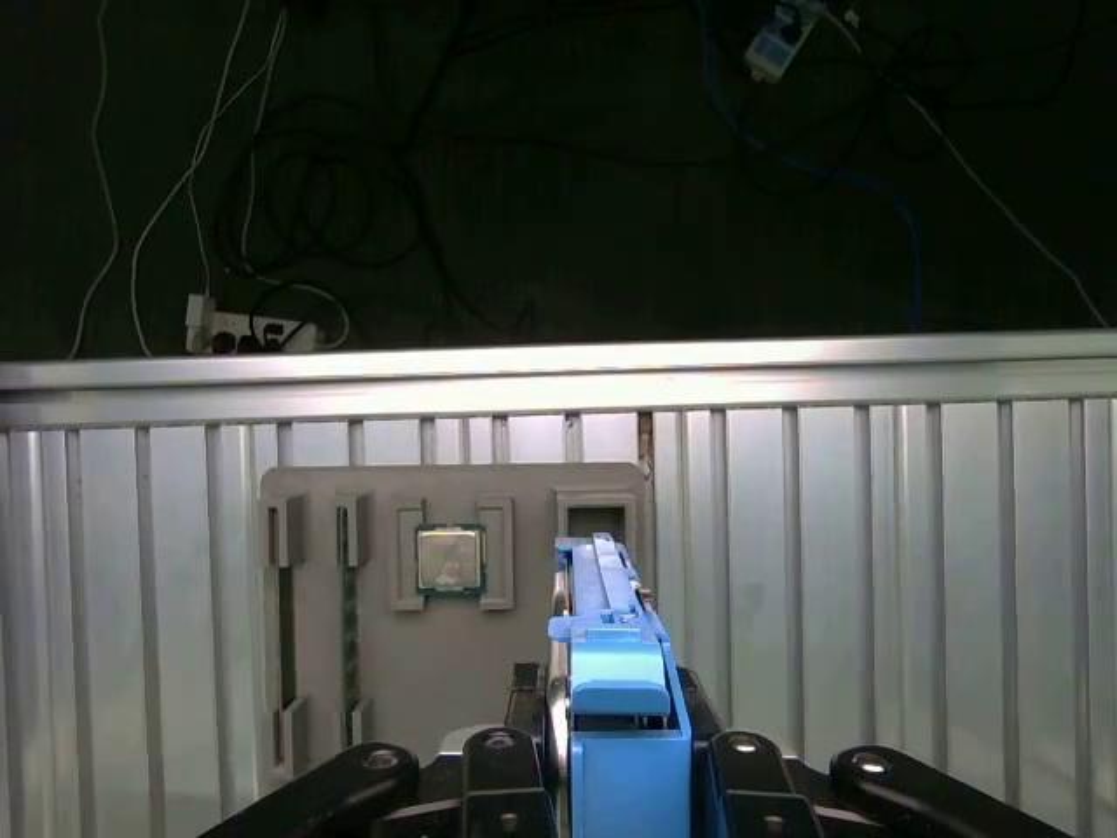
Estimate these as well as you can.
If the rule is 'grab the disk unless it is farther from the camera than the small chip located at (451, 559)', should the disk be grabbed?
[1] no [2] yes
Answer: [2]
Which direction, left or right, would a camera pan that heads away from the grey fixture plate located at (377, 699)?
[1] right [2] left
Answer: [1]
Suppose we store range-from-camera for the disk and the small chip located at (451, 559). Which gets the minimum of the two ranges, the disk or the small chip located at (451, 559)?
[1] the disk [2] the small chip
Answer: [1]
